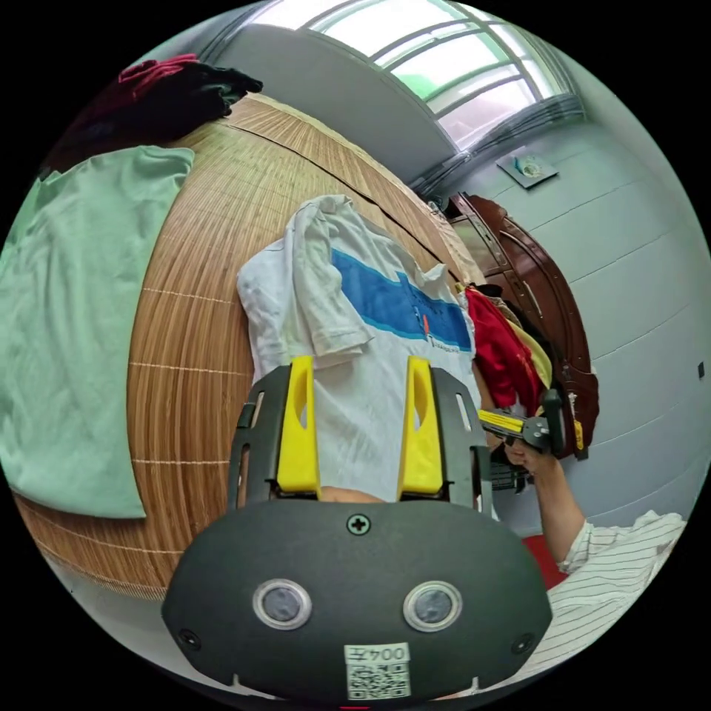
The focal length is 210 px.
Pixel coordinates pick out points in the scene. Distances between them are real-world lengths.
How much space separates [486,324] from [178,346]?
2.932 feet

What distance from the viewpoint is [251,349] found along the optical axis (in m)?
0.197

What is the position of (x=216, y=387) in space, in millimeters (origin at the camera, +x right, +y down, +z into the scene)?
(-131, 24, 165)

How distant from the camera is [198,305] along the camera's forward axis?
0.568 ft

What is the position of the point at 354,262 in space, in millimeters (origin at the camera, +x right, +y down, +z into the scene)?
(-10, -190, 375)

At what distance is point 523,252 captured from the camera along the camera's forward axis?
1.412 metres

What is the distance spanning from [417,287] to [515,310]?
776 millimetres

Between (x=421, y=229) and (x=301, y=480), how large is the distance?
1.224 m

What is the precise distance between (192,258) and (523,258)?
226.7 cm

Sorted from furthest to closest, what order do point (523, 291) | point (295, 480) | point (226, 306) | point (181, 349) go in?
point (523, 291), point (226, 306), point (181, 349), point (295, 480)

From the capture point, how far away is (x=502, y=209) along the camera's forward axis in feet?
5.063

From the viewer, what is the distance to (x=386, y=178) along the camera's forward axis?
1.071m

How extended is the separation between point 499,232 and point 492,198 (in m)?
0.587

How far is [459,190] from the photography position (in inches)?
75.97

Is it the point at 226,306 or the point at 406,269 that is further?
the point at 406,269

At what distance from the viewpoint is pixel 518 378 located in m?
0.705

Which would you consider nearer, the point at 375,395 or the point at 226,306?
the point at 226,306

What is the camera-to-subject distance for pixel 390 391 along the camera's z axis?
0.309 metres

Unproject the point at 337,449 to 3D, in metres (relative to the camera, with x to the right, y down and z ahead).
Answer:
(-0.024, 0.096, 0.217)

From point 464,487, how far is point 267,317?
204 mm

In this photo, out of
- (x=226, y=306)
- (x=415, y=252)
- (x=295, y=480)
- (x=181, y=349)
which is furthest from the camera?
(x=415, y=252)

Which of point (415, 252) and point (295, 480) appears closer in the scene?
point (295, 480)

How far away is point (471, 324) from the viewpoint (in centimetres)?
66.3
